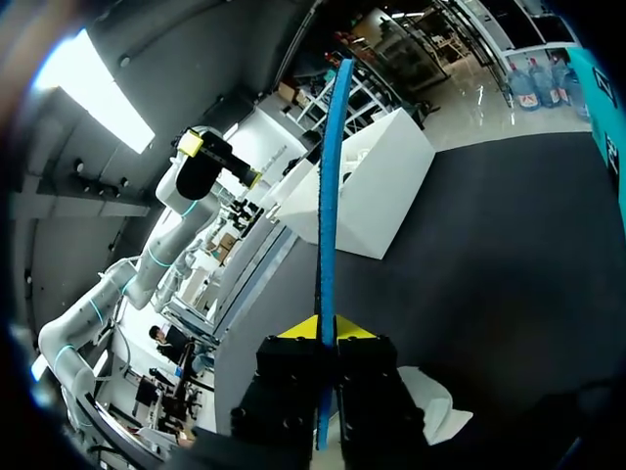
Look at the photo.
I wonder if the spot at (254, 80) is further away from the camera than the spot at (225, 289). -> yes
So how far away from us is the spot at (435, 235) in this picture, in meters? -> approximately 0.29 metres
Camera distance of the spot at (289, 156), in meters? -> approximately 4.48 metres
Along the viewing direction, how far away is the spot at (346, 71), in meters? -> approximately 0.07 metres
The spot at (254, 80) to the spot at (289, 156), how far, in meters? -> approximately 2.11 metres
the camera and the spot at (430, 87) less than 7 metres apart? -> yes
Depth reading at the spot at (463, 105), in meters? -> approximately 1.93 metres
